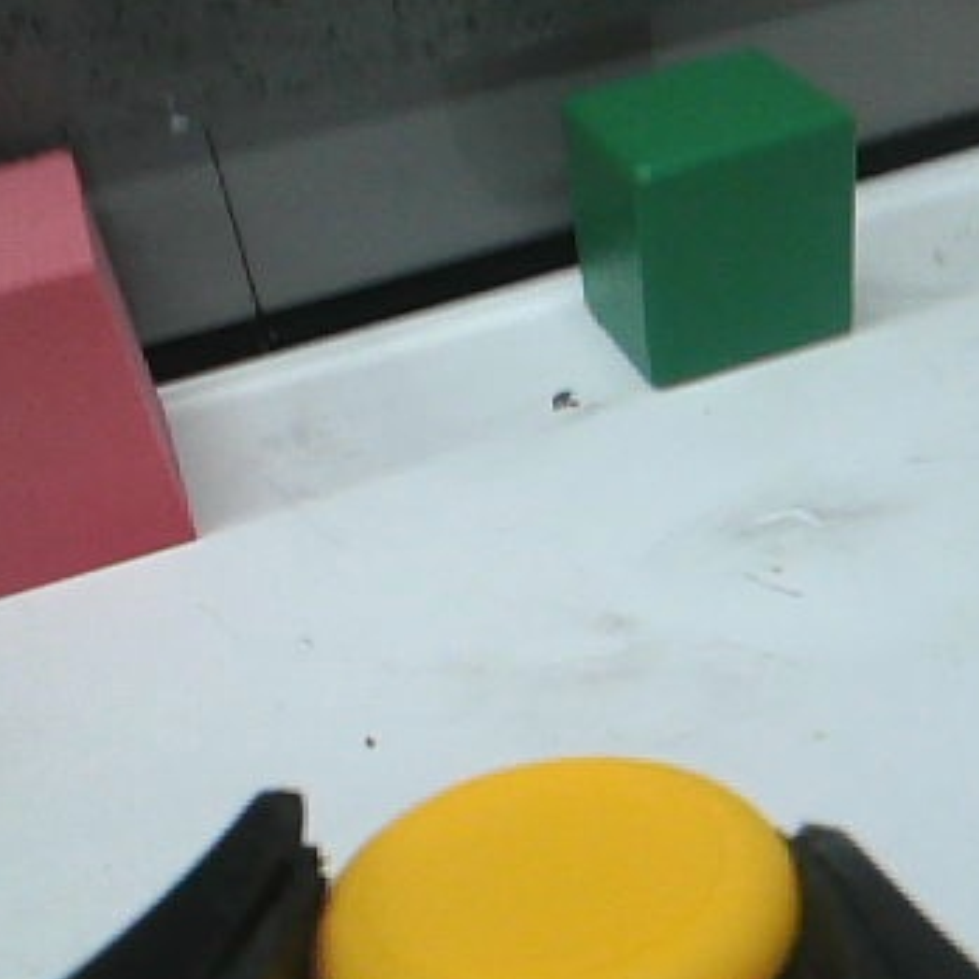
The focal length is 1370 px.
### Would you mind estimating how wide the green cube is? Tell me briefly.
Just about 6.2 centimeters.

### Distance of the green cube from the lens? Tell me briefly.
Around 27.4 centimeters.

